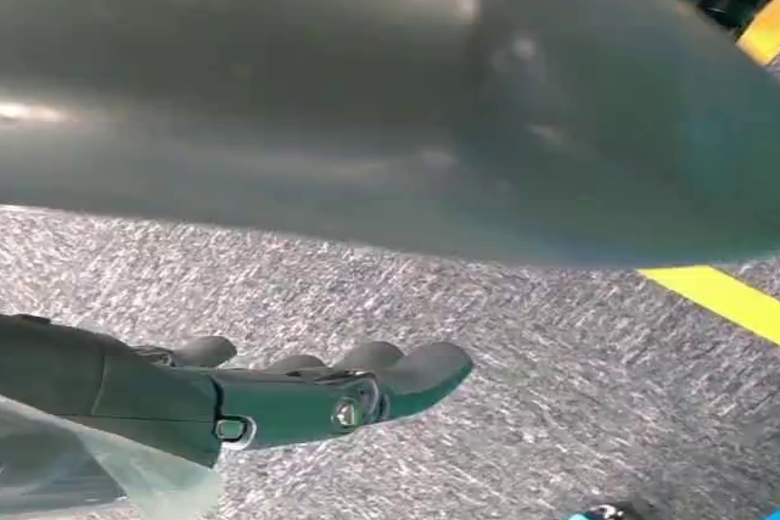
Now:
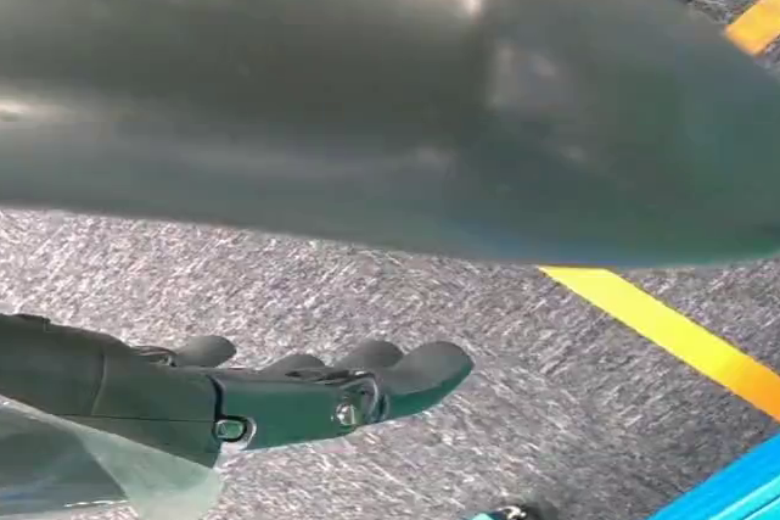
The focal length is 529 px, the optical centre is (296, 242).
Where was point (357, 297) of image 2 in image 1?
[418, 296]
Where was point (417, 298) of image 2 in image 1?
[481, 293]
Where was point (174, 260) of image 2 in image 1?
[226, 268]
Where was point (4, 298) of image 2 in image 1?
[59, 318]
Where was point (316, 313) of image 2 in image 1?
[378, 314]
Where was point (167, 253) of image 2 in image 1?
[219, 262]
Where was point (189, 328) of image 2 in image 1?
[248, 336]
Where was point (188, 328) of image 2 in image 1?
[247, 336]
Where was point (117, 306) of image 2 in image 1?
[174, 318]
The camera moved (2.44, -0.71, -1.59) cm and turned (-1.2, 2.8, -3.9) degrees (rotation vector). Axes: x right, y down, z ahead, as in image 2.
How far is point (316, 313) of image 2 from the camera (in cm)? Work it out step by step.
Same point in image 1: (378, 314)
Lens distortion: small
Without the rotation = (378, 314) rotated by (1.2, -2.8, 3.9) degrees = (347, 307)
Shift in x = 347 - 316 = 31 px
Pixels from centre = 347 - 296 = 51 px
Depth = (focal length × move right - pixels from centre × move ahead) / shift = (529 × 2.44 - 51 × (-1.59)) / 31 = (1290.76 - (-81.09)) / 31 = 1371.85 / 31 = 44.3 cm
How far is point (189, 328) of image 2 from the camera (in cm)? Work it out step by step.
Same point in image 1: (248, 336)
Lens distortion: small
Without the rotation = (248, 336) rotated by (1.2, -2.8, 3.9) degrees = (216, 321)
Shift in x = 216 - 189 = 27 px
Pixels from centre = 216 - 296 = -80 px
Depth = (focal length × move right - pixels from centre × move ahead) / shift = (529 × 2.44 - (-80) × (-1.59)) / 27 = (1290.76 - 127.2) / 27 = 1163.56 / 27 = 43.1 cm
